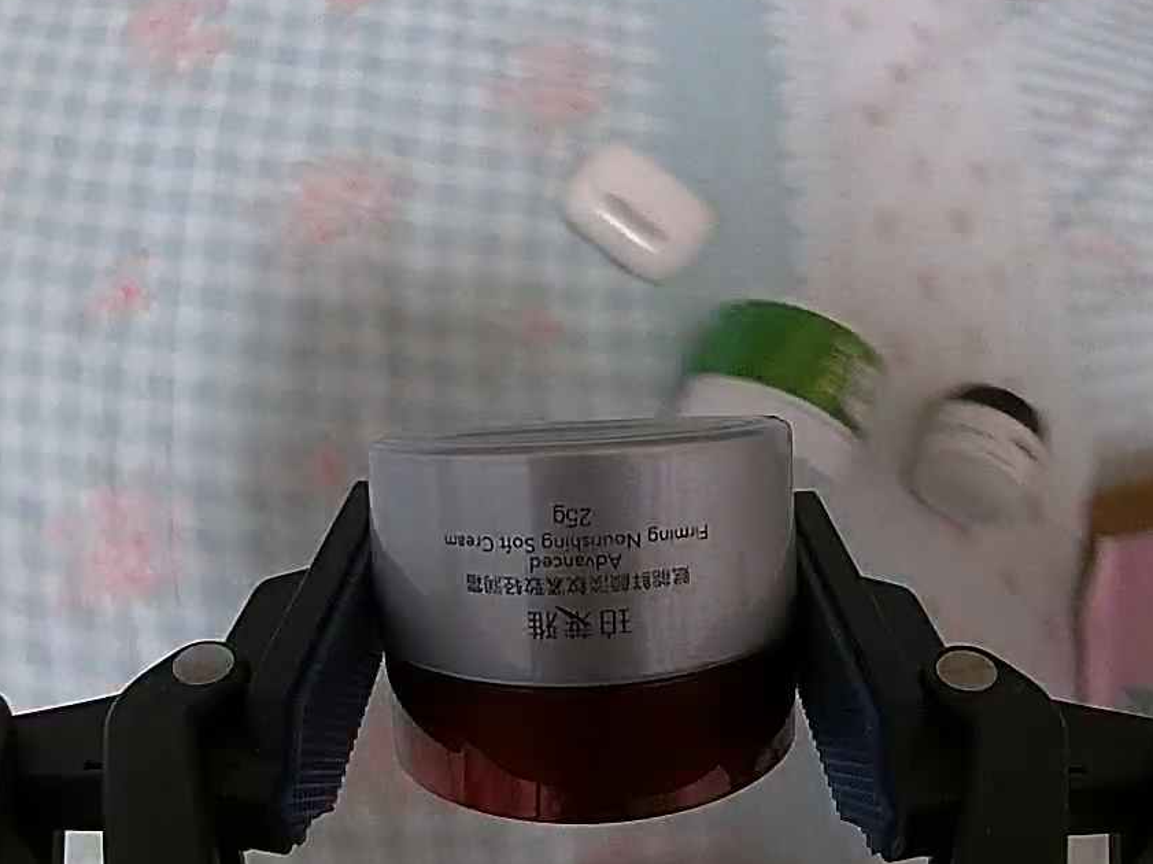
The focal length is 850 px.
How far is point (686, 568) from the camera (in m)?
0.086
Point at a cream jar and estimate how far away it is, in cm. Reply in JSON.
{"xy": [583, 553], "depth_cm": 8.4}
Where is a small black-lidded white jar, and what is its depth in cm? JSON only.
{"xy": [980, 447], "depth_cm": 34.0}
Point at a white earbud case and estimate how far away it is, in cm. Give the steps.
Position in the image: (638, 214)
Edge pixels: (579, 166), (692, 259)
Size in the image = sqrt((692 - 579)**2 + (259 - 166)**2) = 146 px
True size ~ 6.4 cm
Depth = focal length * true size / size in the image = 850 * 6.4 / 146 = 37.3 cm
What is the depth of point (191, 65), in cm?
33.0
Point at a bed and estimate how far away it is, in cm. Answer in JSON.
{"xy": [41, 70], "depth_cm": 30.8}
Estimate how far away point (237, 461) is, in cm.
29.4
